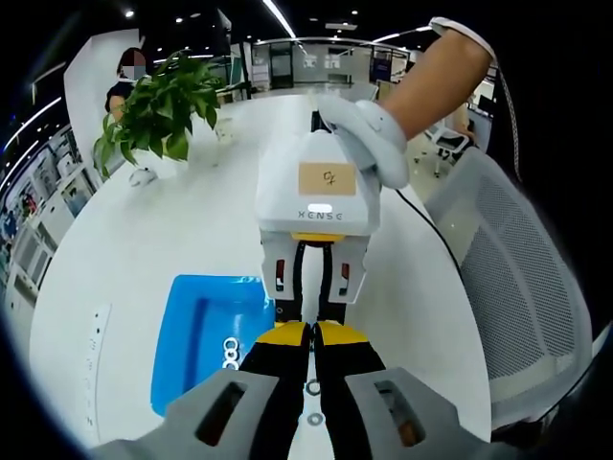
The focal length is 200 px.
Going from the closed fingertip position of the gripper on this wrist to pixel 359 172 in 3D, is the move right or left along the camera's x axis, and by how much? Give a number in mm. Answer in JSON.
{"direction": "right", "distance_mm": 21}

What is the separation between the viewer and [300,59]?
412.1 centimetres

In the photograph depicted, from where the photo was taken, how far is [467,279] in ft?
0.856

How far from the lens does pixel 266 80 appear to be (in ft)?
14.931

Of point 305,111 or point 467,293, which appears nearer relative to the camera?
point 467,293

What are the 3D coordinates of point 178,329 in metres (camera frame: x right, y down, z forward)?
(-0.149, 0.112, 0.173)

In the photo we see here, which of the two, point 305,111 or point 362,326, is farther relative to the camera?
point 305,111

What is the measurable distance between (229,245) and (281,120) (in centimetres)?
67.2

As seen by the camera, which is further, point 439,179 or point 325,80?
point 325,80

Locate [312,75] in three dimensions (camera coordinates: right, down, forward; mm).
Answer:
(68, -4346, 4465)

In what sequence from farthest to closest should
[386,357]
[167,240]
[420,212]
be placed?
[420,212] > [167,240] > [386,357]

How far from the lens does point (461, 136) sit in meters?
1.426

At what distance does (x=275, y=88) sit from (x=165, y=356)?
6.362 meters

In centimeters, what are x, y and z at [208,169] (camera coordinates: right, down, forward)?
(-27.4, -16.4, 47.8)

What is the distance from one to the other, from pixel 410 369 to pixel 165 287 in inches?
13.66

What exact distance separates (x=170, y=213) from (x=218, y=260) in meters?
0.197

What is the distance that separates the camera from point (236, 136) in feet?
2.103

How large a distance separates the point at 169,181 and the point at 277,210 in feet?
1.764

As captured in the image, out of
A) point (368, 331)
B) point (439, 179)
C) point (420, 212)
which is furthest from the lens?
point (439, 179)

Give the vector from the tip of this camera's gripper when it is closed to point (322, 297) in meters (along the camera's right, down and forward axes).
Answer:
(0.007, -0.002, 0.048)

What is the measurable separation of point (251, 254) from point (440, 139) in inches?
83.74

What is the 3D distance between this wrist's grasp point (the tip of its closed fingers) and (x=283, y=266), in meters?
0.057

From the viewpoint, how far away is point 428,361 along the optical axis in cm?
16.8

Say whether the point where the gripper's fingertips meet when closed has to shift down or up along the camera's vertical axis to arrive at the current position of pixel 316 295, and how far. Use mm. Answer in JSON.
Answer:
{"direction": "down", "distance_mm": 22}

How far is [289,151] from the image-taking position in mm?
99

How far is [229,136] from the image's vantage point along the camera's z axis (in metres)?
0.582

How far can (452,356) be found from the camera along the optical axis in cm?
16.6
